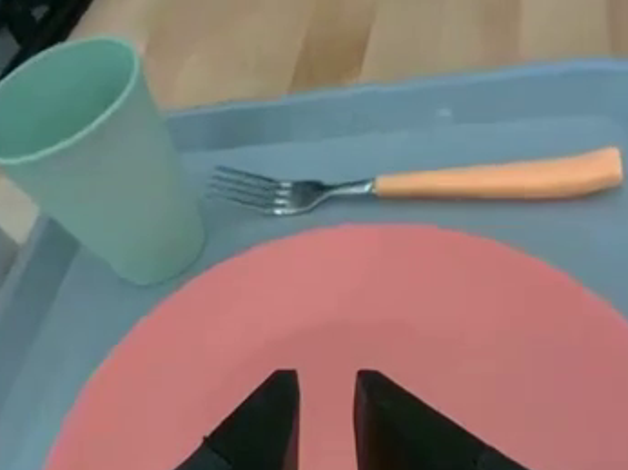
the mint-green cup at (91, 149) measured length: 4.6 inches.
the mint-green cup at (91, 149)_width: 2.7 inches.
